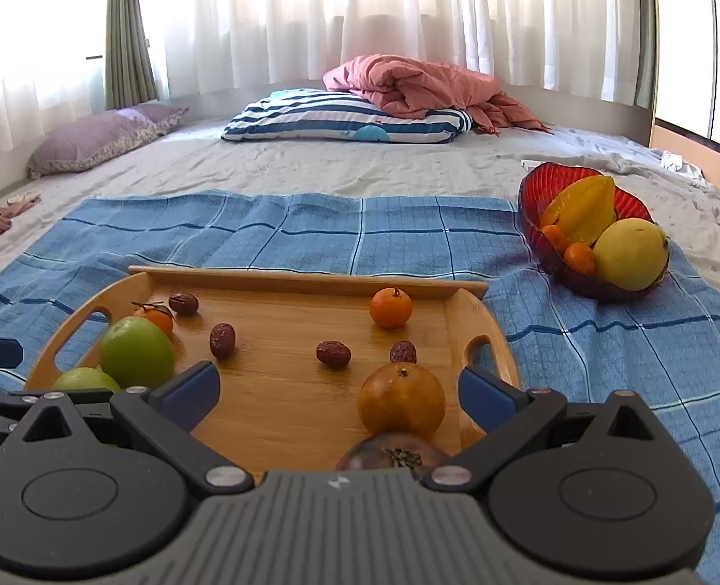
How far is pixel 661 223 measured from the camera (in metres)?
0.522

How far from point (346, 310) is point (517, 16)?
1.485 meters

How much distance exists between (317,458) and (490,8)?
5.232 ft

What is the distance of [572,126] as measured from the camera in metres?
1.335

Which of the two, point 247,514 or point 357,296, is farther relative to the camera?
point 357,296

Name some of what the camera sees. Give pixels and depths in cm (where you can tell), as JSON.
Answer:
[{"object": "red glass bowl", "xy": [552, 178]}, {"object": "starfruit", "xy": [581, 209], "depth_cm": 38.4}, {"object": "dark purple fruit", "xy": [392, 455], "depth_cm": 16.9}, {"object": "wooden tray", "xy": [293, 398], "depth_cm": 25.9}]

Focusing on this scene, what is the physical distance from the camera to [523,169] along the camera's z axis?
0.762m

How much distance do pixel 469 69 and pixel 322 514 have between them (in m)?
1.446

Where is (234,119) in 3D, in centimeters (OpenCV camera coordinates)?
(-38.5, -53.5, 106.8)

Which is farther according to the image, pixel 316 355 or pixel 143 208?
pixel 143 208

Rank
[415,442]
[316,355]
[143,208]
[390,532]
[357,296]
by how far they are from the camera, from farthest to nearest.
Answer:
1. [143,208]
2. [357,296]
3. [316,355]
4. [415,442]
5. [390,532]

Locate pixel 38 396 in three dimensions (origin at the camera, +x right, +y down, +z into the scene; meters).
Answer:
(-0.082, 0.029, 0.071)

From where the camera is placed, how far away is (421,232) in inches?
18.80

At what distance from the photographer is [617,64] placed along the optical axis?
1.135 metres

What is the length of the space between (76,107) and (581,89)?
2031mm

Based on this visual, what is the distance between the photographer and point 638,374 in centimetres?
26.3

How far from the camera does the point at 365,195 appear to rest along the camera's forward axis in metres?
0.618

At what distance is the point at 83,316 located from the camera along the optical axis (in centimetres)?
27.9
